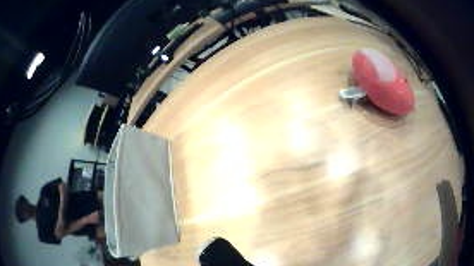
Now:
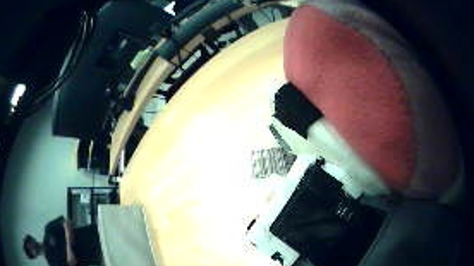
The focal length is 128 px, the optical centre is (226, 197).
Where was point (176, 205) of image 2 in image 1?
[224, 117]
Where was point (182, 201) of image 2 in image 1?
[235, 110]
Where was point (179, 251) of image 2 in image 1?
[220, 167]
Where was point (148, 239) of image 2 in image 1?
[169, 172]
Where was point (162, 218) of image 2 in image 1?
[199, 139]
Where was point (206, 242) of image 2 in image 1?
[268, 140]
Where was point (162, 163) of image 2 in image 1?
[207, 91]
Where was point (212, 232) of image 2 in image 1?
[276, 127]
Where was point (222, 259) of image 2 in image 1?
[290, 153]
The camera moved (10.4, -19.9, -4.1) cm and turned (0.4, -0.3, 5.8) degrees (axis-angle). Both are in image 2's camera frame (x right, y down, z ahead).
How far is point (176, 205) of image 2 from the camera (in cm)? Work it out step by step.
Same point in image 1: (224, 117)
Lens distortion: too large to triangulate
Depth: about 30.6 cm
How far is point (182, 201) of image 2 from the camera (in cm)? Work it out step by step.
Same point in image 1: (235, 110)
Lens distortion: too large to triangulate
Depth: about 29.0 cm
